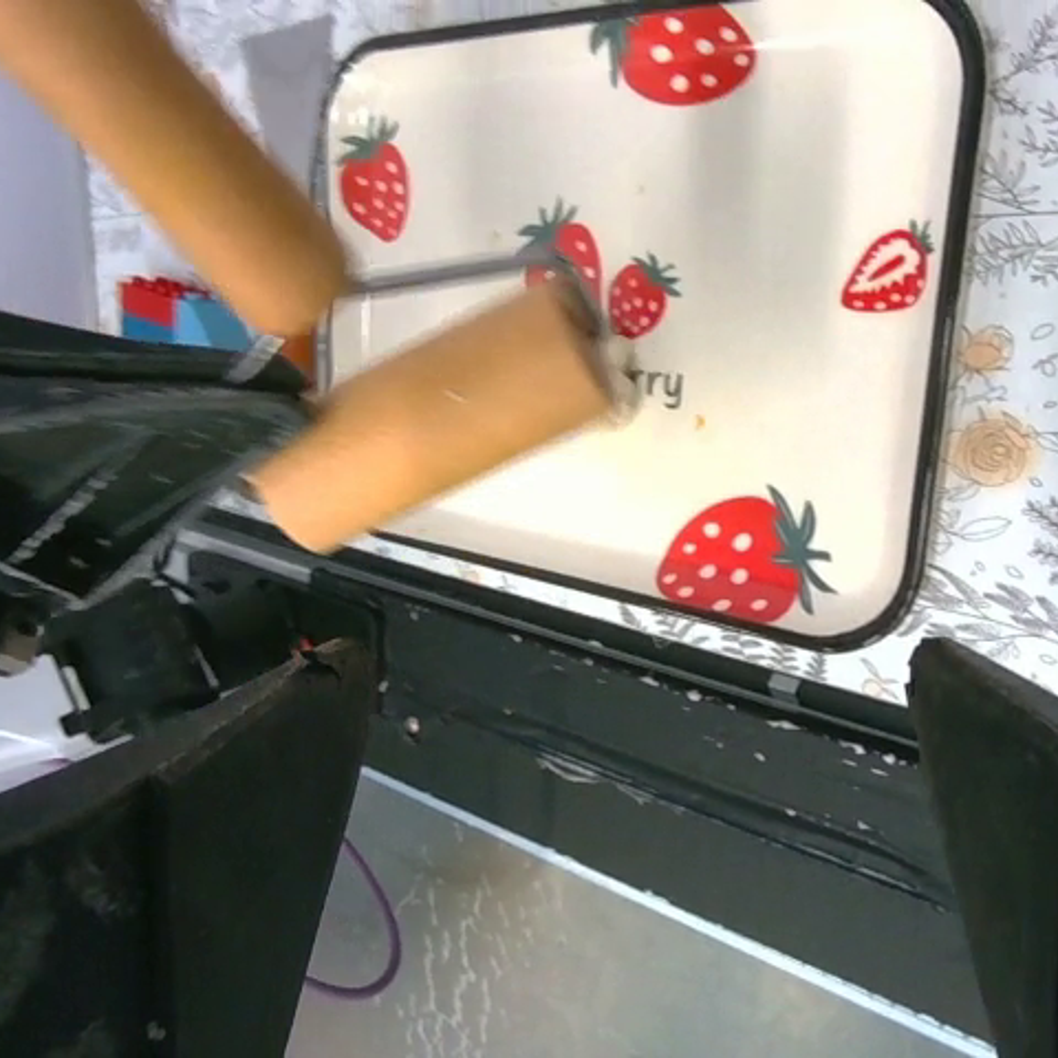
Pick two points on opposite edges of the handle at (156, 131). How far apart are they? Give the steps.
Actual size: about 2.4 cm
Edge pixels: (113, 173), (205, 84)
Size in the image = sqrt((205 - 113)^2 + (173 - 84)^2) = 128 px
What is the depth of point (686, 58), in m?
0.41
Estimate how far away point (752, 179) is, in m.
0.40
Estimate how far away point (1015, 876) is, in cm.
10.9
